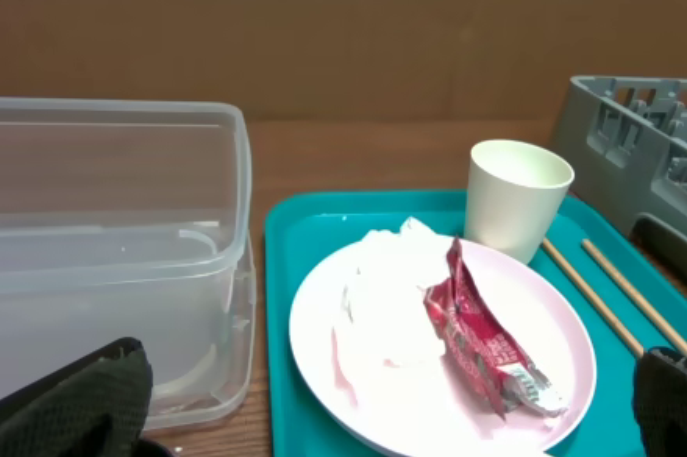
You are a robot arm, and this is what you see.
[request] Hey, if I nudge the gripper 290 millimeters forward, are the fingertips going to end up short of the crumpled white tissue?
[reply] No.
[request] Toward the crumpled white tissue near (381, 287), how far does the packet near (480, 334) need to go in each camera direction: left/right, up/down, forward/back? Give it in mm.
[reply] Left 61 millimeters, then up 24 millimeters, then forward 25 millimeters.
